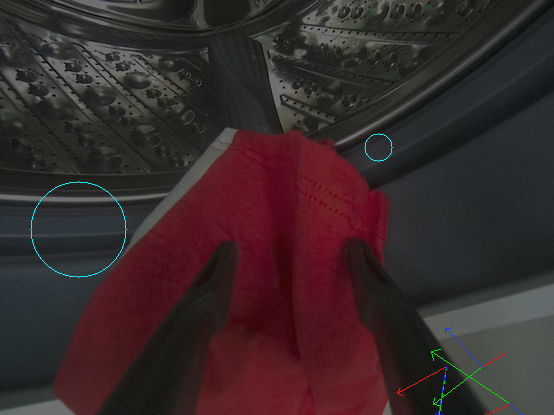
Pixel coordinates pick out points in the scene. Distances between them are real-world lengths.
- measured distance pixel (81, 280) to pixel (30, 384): 2in
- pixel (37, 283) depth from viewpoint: 6in
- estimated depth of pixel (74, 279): 6in
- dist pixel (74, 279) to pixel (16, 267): 1in
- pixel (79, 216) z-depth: 7in
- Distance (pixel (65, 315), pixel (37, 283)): 1in
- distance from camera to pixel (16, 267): 6in
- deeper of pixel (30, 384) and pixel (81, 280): pixel (81, 280)
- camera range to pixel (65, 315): 6in
